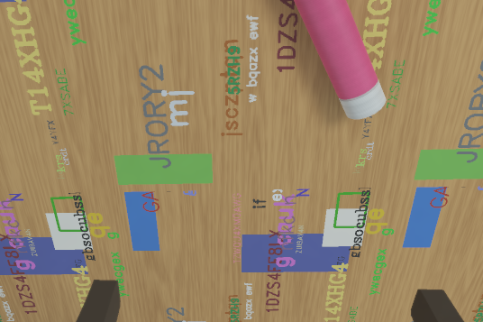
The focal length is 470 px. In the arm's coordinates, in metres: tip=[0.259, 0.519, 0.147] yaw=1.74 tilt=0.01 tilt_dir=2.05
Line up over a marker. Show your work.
Marker: at (339, 45)
Going straight down, the gripper lands at: (244, 99)
Offset right in the image: about 0.036 m
Offset up in the image: about 0.030 m
Image right, in the arm's axes = (cos(yaw), sin(yaw)) = (cos(1.74), sin(1.74)) = (-0.168, 0.986)
Image up, in the arm's axes = (-sin(yaw), cos(yaw)) = (-0.986, -0.168)
Move = offset right * image right + offset up * image up = 0.036 * (-0.168, 0.986) + 0.030 * (-0.986, -0.168) = (-0.036, 0.030) m
Target = tip + move = (0.259, 0.519) + (-0.036, 0.030) = (0.223, 0.549) m
Length of the move = sqrt((-0.036)^2 + 0.030^2) = 0.047 m
Already lined up (within 0.02 m)? 0.047 >= 0.02, so no
